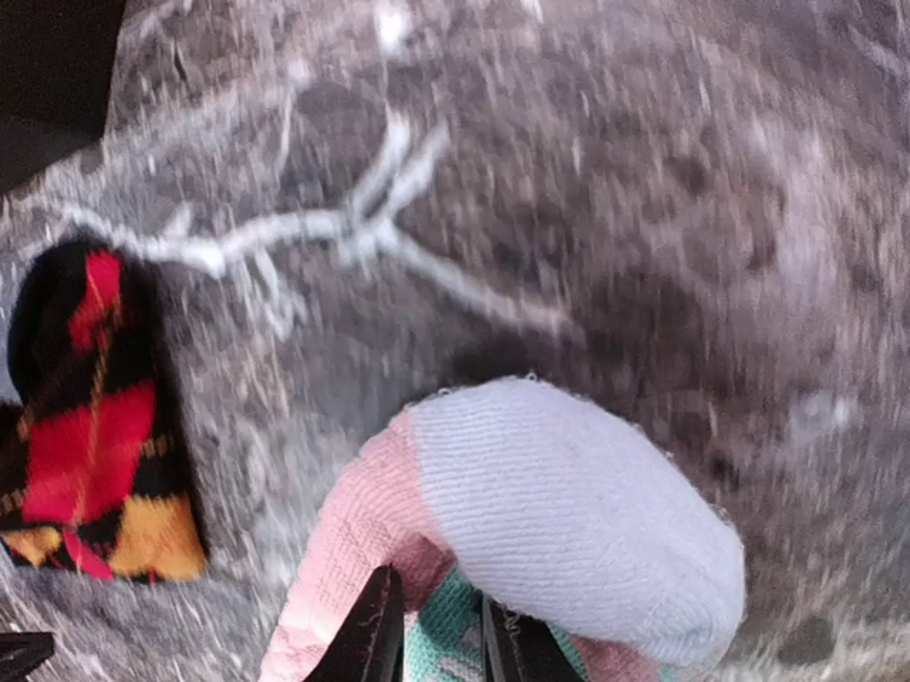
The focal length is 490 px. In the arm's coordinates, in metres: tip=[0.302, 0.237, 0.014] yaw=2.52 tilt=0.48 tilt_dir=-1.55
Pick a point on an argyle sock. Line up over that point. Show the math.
Argyle sock: at (95, 490)
Going straight down, the gripper lands at: (451, 574)
Gap right in the picture ≈ -0.090 m
Gap up in the picture ≈ 0.013 m
Picture right, in the arm's axes = (cos(yaw), sin(yaw)) = (cos(2.52), sin(2.52)) = (-0.813, 0.582)
Picture up, in the arm's axes = (-sin(yaw), cos(yaw)) = (-0.582, -0.813)
Move = gap right × picture right + gap up × picture up = -0.090 × (-0.813, 0.582) + 0.013 × (-0.582, -0.813) = (0.066, -0.063) m
Target = tip + move = (0.302, 0.237) + (0.066, -0.063) = (0.368, 0.174) m
Length of the move = √(0.066² + (-0.063)²) = 0.091 m
Lined up before moving (within 0.02 m)? 0.091 ≥ 0.02, so no
